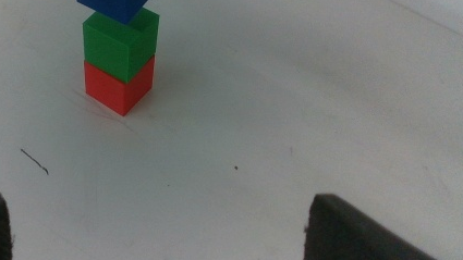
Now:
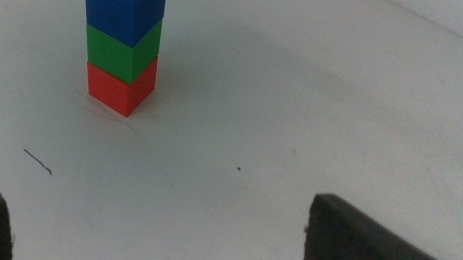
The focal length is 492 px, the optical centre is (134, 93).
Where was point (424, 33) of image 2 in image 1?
[422, 30]
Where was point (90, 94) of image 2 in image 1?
[87, 93]
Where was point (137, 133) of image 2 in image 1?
[135, 132]
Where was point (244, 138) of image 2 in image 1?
[242, 137]
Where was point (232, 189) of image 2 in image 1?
[230, 188]
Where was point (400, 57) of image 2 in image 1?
[398, 55]
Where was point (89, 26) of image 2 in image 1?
[86, 25]
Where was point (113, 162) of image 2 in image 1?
[111, 162]
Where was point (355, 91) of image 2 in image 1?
[353, 90]
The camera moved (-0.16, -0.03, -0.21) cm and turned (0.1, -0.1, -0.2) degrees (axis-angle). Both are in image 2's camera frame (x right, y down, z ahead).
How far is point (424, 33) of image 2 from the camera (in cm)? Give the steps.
Match in image 1: (422, 30)
Lens distortion: small
With the camera's turn undone = (422, 30) rotated by (-0.1, 0.1, 0.2) degrees = (423, 32)
Disparity in x = 423 - 424 = -1 px, too small to triangulate
Estimated depth ≈ 61.4 cm
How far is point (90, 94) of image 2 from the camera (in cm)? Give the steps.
Match in image 1: (87, 93)
Lens distortion: small
With the camera's turn undone = (87, 93) rotated by (-0.1, 0.1, 0.2) degrees = (88, 94)
Disparity in x = 88 - 90 = -2 px, too small to triangulate
Estimated depth ≈ 50.8 cm
